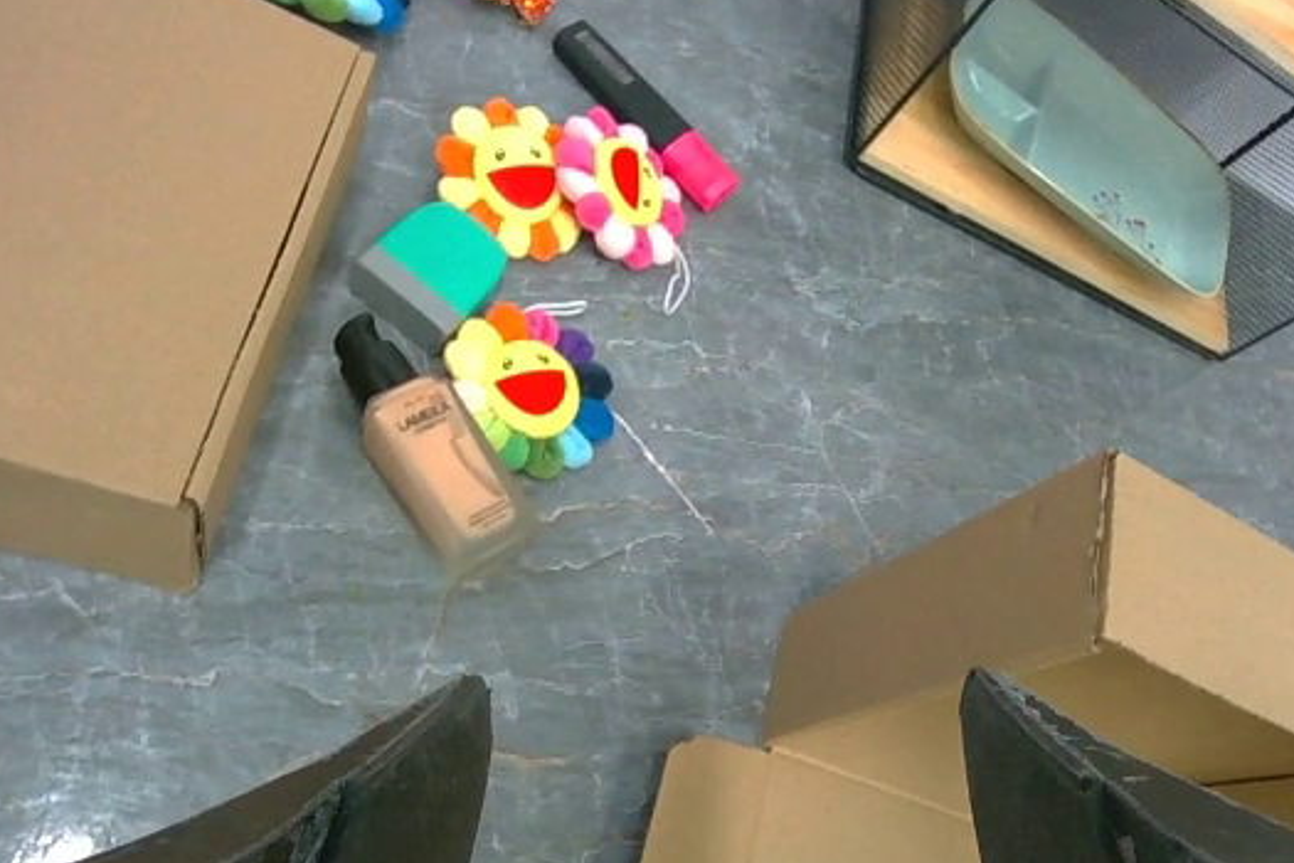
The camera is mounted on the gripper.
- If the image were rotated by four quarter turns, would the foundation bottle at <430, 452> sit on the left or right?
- Left.
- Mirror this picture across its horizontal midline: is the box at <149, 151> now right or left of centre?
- Left.
